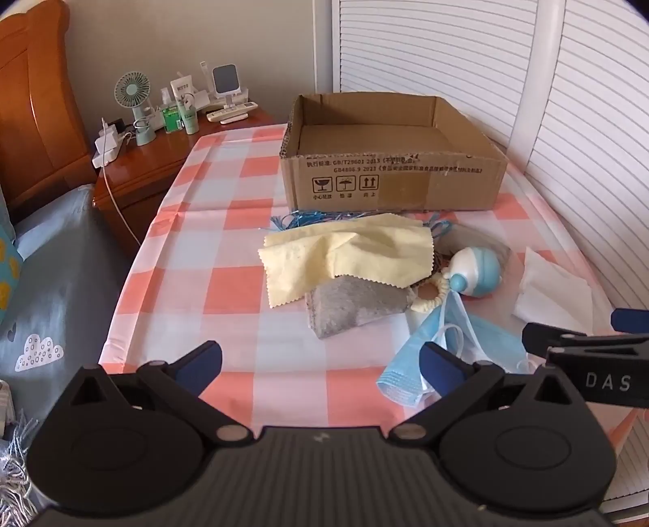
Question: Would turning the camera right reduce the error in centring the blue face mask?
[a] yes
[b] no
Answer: [a] yes

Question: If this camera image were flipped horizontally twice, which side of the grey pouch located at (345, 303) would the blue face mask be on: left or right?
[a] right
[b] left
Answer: [a] right

